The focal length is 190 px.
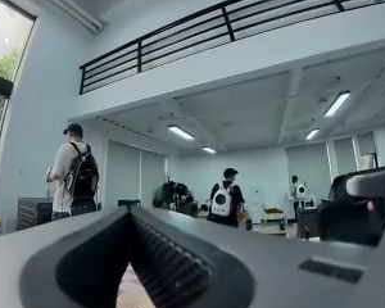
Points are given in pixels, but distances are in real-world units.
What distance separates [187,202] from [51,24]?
6.055 metres

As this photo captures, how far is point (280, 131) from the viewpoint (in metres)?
5.469

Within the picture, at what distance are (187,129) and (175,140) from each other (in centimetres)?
152.7

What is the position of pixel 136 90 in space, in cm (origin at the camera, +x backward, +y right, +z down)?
(-268.4, -79.6, -93.6)

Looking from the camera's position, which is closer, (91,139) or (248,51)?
(248,51)

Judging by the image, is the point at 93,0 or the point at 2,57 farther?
the point at 93,0

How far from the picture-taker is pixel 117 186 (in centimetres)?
467.3

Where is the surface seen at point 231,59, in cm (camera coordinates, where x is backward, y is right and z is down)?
(-226.8, 52.9, -111.4)

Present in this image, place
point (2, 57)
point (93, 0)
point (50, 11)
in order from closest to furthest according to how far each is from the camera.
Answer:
point (2, 57)
point (50, 11)
point (93, 0)

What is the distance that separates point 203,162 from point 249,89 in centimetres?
463.3

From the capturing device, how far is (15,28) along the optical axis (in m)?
2.131

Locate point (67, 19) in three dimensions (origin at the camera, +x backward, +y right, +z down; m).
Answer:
(-3.040, -2.664, -3.021)

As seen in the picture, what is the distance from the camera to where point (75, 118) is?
10.388 ft

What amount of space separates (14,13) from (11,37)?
2.043ft

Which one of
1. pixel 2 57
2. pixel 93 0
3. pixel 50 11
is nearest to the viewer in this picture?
pixel 2 57

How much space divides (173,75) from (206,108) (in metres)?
1.348

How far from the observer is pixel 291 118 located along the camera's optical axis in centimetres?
459.2

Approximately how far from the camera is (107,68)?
314.8cm

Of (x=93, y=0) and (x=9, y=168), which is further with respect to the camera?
(x=93, y=0)

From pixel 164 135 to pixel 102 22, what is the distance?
3524mm

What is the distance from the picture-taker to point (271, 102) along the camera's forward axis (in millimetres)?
3584

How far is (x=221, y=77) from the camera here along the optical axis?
7.547 feet

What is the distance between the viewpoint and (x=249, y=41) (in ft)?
7.219
